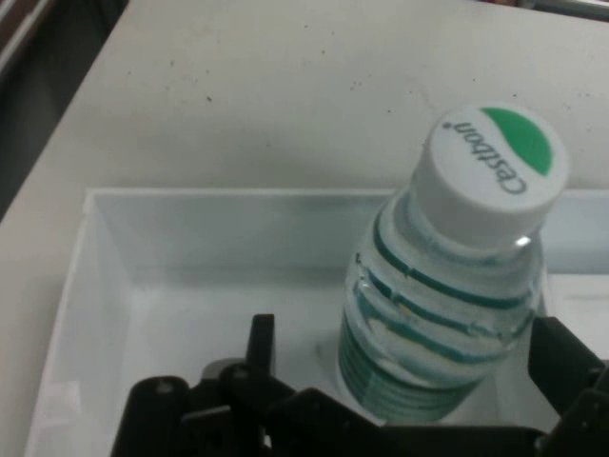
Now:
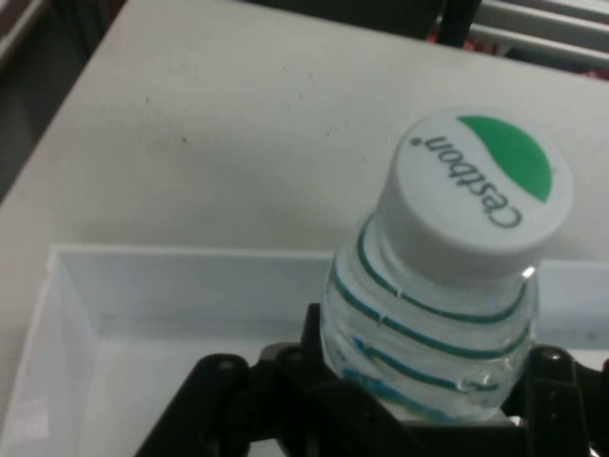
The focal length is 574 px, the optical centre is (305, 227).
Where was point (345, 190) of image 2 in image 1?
[372, 144]
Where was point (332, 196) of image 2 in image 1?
[358, 150]
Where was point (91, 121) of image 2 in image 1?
[117, 84]
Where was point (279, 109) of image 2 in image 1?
[302, 67]
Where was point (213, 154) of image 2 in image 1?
[238, 112]
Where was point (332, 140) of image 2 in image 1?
[357, 95]
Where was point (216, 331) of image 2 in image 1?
[248, 279]
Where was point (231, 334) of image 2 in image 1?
[263, 281]
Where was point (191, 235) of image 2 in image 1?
[220, 190]
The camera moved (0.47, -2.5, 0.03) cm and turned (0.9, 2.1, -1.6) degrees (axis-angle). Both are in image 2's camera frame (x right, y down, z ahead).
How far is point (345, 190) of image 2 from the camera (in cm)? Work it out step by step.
Match in image 1: (372, 144)
Lens distortion: small
Without the rotation = (372, 144) rotated by (-0.9, -2.1, 1.6) degrees = (353, 155)
Parallax in y = 155 - 190 = -35 px
Pixels from centre = 155 - 227 = -72 px
Depth = (focal length * move down - pixels from centre * move ahead) / parallax = (574 * (-2.5) - (-72) * 0.03) / (-35) = (-1435 - (-2.16)) / (-35) = -1432.84 / (-35) = 40.9 cm
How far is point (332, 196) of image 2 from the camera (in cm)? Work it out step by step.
Match in image 1: (358, 150)
Lens distortion: small
Without the rotation = (358, 150) rotated by (-0.9, -2.1, 1.6) degrees = (339, 161)
Parallax in y = 161 - 196 = -35 px
Pixels from centre = 161 - 227 = -66 px
Depth = (focal length * move down - pixels from centre * move ahead) / parallax = (574 * (-2.5) - (-66) * 0.03) / (-35) = (-1435 - (-1.98)) / (-35) = -1433.02 / (-35) = 40.9 cm
